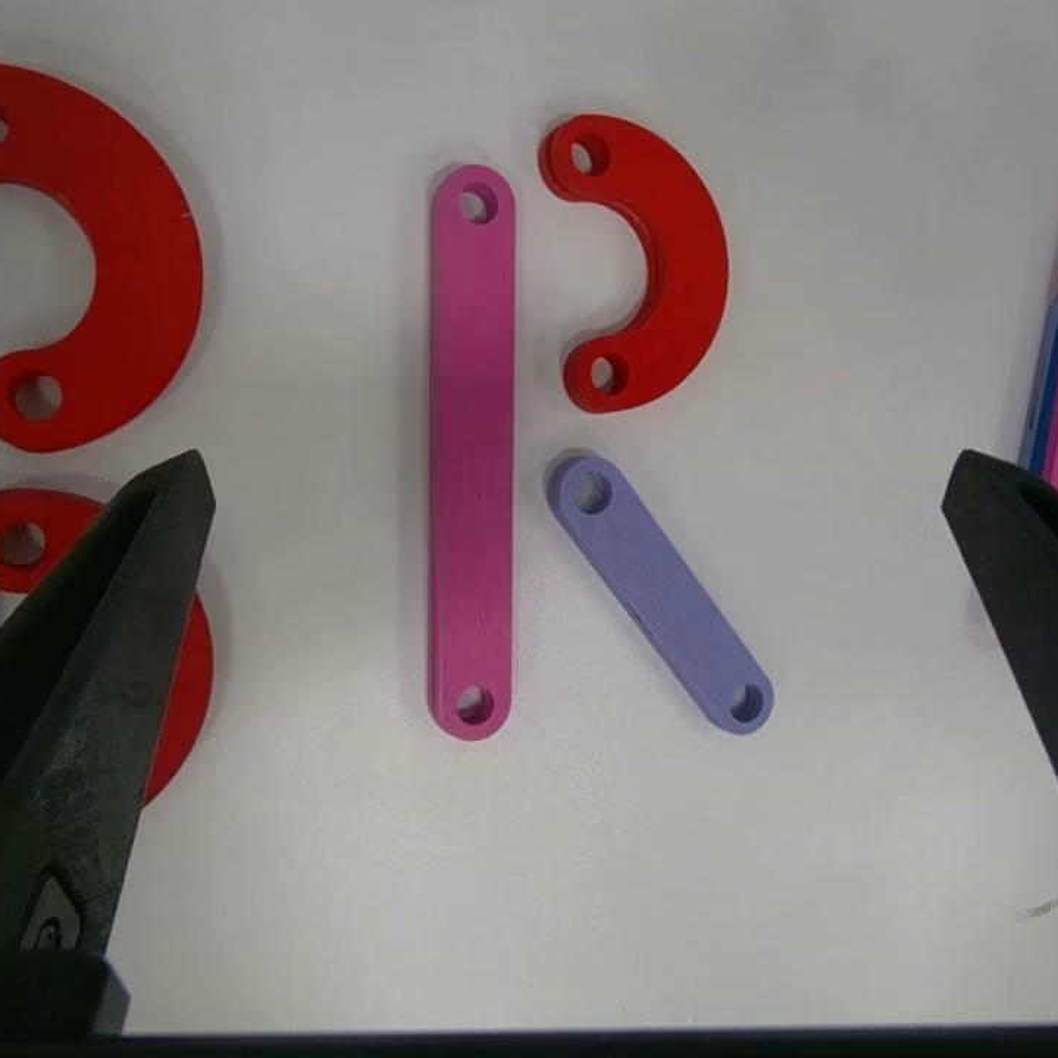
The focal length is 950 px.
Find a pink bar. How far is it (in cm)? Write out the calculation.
Pixel: (472, 244)
Opposite edges: (470, 739), (473, 166)
Span in pixels = √((473 - 470)² + (739 - 166)²) = 573 px
True span ≈ 12.9 cm
Distance from the camera = focal length × true span / span in pixels = 950 × 12.9 / 573 = 21.4 cm
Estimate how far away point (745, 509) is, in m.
0.250
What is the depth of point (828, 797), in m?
0.265
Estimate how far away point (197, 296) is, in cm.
19.0
